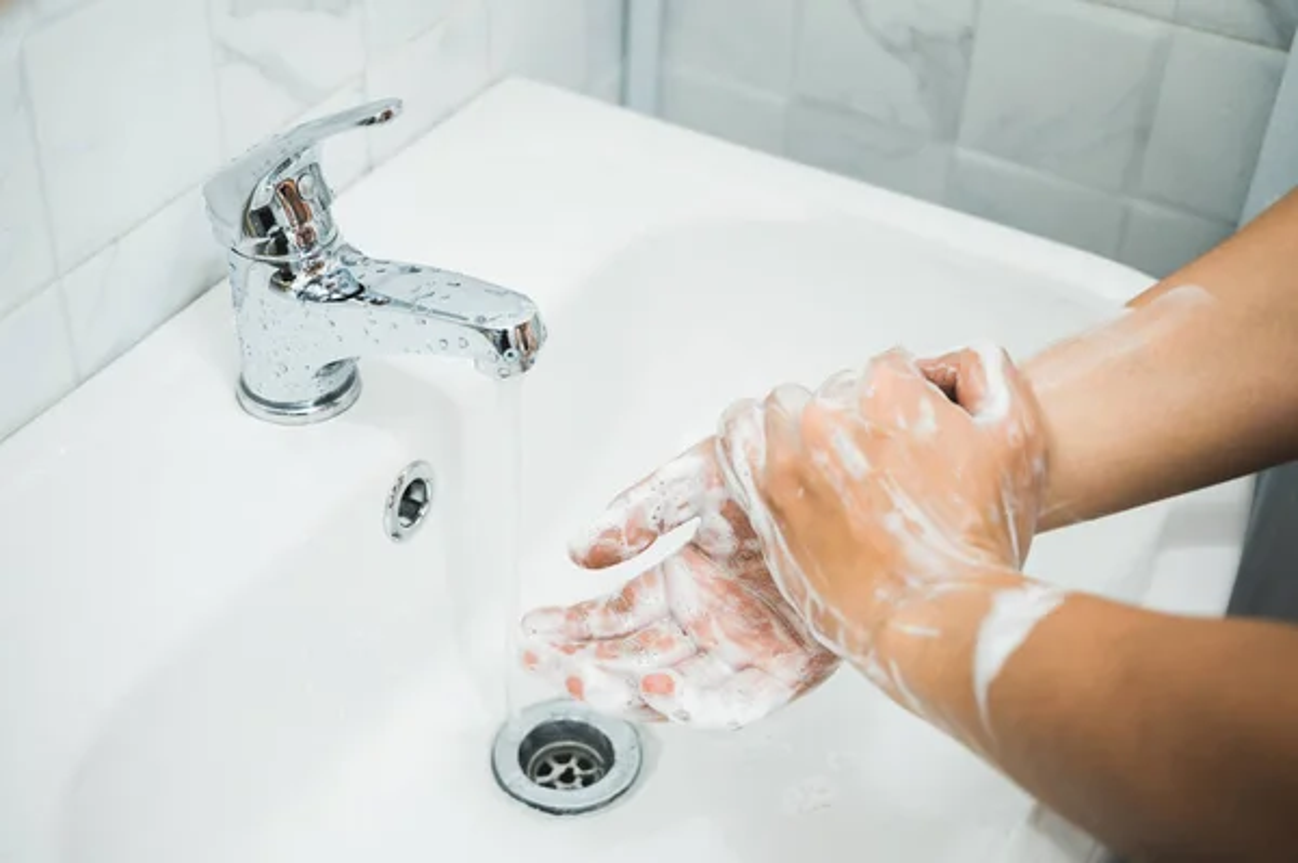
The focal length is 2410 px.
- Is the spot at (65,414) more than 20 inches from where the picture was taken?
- yes
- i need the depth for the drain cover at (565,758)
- 110.4 centimeters
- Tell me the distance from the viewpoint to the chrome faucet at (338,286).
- 100.5 centimeters
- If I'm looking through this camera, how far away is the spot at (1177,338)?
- 98.9 centimeters
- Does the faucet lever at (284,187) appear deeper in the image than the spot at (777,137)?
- no
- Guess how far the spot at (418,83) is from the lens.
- 120.9 centimeters
